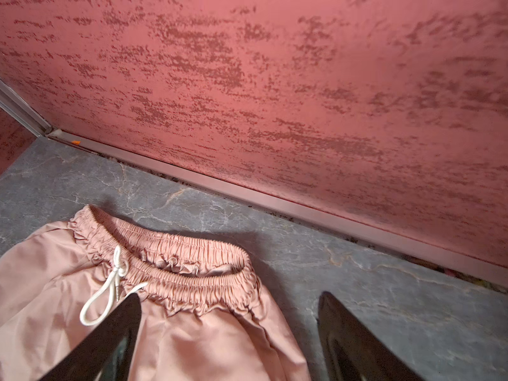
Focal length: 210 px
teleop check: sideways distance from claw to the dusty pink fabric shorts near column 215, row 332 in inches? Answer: left: 0.4
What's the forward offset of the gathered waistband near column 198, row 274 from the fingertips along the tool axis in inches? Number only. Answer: 5.8
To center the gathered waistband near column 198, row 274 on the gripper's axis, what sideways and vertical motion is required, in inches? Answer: left: 1.3, down: 5.7
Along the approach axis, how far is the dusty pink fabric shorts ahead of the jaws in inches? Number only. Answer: 3.1
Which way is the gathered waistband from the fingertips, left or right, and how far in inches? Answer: left: 1.3
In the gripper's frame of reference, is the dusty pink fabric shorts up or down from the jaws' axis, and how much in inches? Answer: down: 6.0
